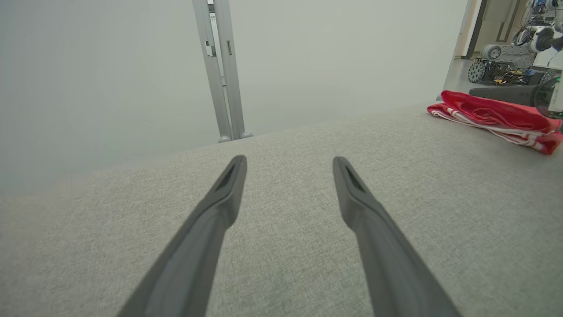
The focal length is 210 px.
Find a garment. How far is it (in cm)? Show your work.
Pixel: (493, 116)
Opposite edges: (492, 133), (502, 101)
Size in the image = √((502 - 492)² + (133 - 101)²) = 34 px
True size ≈ 5.0 cm
Distance from the camera = focal length · true size / size in the image = 210 · 5.0 / 34 = 30.9 cm
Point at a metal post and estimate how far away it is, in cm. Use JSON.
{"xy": [221, 71], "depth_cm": 58.4}
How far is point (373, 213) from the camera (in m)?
0.07
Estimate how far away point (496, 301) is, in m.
0.13
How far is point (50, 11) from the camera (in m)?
0.40
